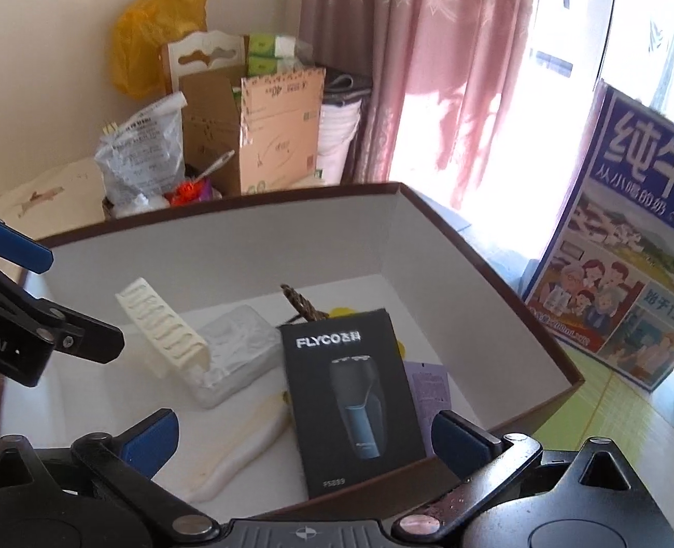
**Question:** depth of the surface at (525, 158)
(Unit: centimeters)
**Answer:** I'd estimate 125.8 cm.

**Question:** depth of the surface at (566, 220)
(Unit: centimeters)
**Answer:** I'd estimate 33.6 cm.

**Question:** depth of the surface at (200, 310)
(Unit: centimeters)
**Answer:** I'd estimate 36.4 cm.

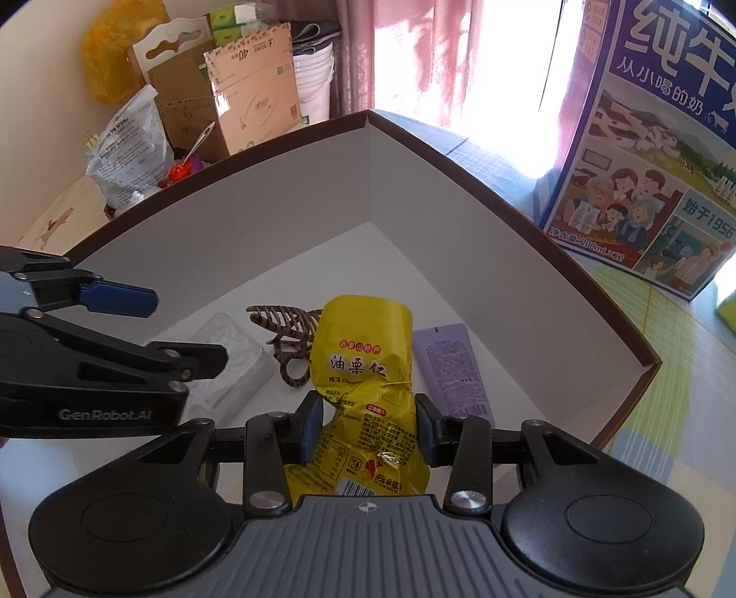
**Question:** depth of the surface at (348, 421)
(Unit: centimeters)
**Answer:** I'd estimate 12.2 cm.

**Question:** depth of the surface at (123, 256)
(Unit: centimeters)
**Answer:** I'd estimate 19.0 cm.

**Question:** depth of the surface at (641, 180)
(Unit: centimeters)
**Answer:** I'd estimate 20.4 cm.

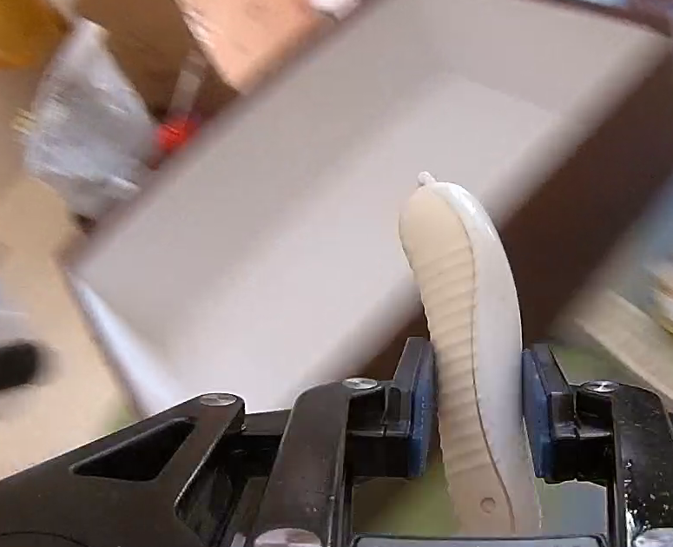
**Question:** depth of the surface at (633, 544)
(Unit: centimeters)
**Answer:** I'd estimate 5.6 cm.

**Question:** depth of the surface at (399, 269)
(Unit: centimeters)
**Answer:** I'd estimate 43.8 cm.

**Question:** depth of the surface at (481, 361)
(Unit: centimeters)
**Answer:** I'd estimate 13.0 cm.

